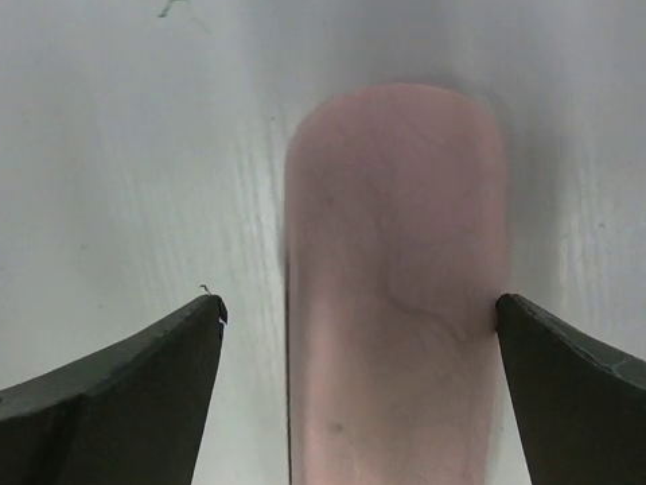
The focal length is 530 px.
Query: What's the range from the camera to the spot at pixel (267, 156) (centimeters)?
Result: 17.5 cm
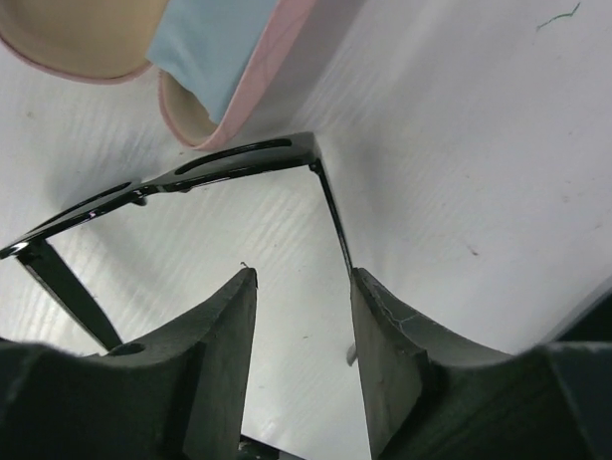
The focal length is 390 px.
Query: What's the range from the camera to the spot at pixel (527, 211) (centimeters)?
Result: 19.3 cm
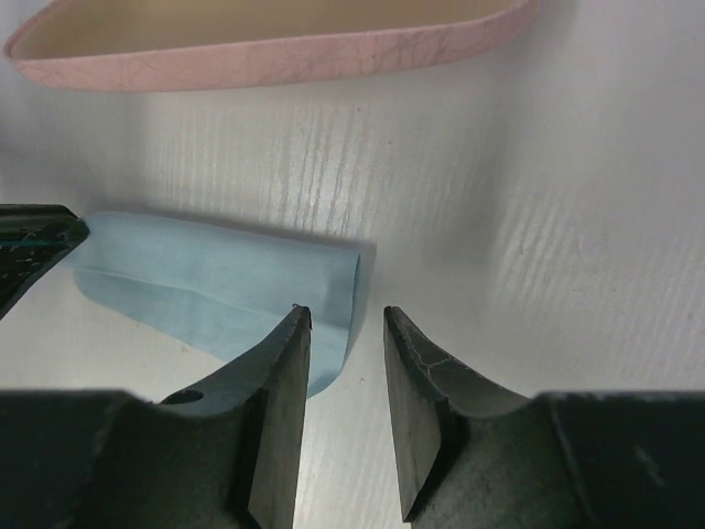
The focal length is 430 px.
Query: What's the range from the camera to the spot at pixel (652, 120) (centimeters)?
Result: 13.1 cm
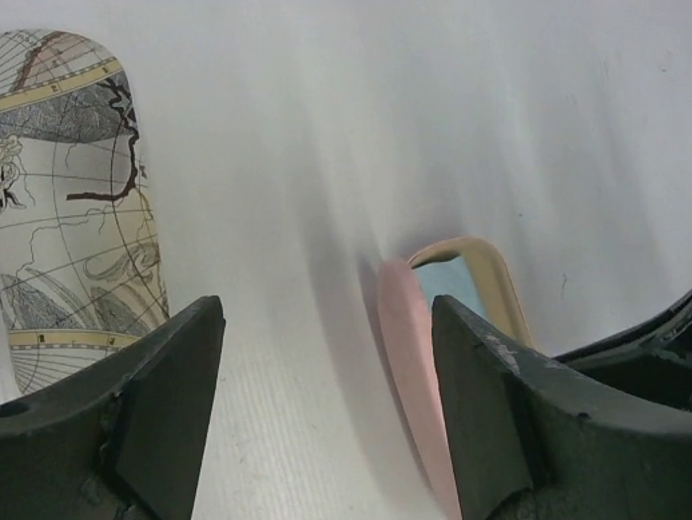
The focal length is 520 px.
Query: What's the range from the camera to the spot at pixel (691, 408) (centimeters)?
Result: 22.3 cm
